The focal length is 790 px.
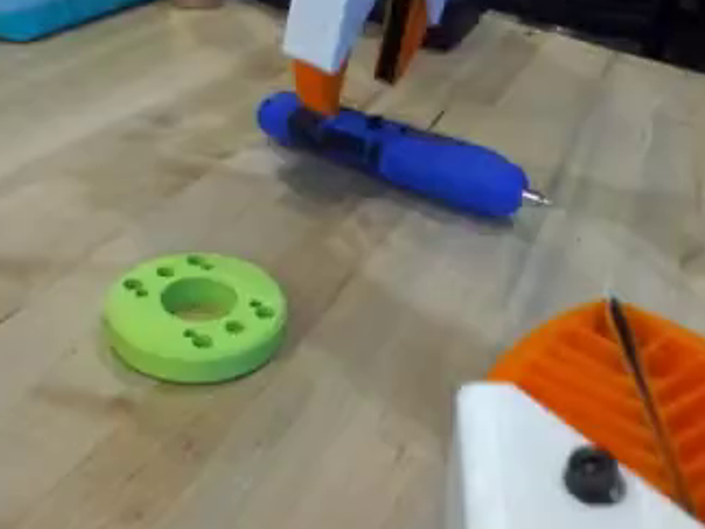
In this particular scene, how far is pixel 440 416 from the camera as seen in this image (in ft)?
1.299

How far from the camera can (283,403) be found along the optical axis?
0.392 meters

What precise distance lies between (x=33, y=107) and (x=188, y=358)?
33.0 cm

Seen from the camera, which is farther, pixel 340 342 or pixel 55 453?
pixel 340 342

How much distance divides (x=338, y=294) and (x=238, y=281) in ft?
0.209

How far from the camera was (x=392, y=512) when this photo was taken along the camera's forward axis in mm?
345

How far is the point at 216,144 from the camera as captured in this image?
0.608 metres

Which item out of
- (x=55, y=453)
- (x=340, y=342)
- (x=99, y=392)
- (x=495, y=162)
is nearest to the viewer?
(x=55, y=453)

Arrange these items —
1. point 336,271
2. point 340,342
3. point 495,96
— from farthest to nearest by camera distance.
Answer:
1. point 495,96
2. point 336,271
3. point 340,342

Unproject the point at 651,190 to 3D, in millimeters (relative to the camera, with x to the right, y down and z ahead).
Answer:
(247, -61, 636)

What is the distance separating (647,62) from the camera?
2.976 ft

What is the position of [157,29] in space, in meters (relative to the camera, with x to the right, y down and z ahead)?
(-0.186, -0.227, 0.792)

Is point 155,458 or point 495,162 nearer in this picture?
point 155,458

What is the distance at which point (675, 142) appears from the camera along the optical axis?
723mm

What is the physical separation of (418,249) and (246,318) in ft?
0.503

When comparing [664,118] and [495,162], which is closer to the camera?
[495,162]

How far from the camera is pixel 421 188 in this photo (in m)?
0.561

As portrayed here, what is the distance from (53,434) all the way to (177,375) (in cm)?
6.0

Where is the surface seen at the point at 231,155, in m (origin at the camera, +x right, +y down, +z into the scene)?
(-0.088, -0.080, 0.598)

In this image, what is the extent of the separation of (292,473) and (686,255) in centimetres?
34.9

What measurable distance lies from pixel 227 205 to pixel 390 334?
0.160 metres

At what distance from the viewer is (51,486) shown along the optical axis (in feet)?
1.114

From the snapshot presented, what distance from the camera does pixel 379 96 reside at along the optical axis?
0.723 metres
